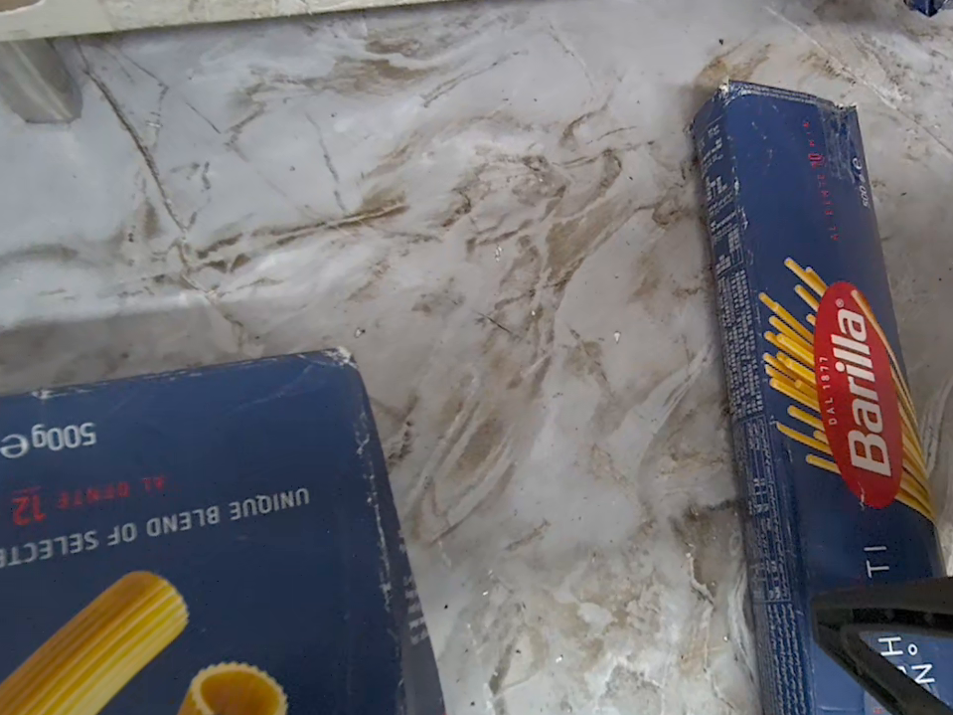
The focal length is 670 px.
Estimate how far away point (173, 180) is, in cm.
24.6
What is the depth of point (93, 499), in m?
0.152
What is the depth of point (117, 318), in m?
0.228
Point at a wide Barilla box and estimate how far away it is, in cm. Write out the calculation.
Position in the image: (829, 455)
Edge pixels: (736, 458), (918, 436)
Apparent size = √((918 − 736)² + (458 − 436)²) = 183 px
Physical size ≈ 6.9 cm
Distance = focal length × physical size ÷ apparent size = 670 × 6.9 ÷ 183 = 25.3 cm
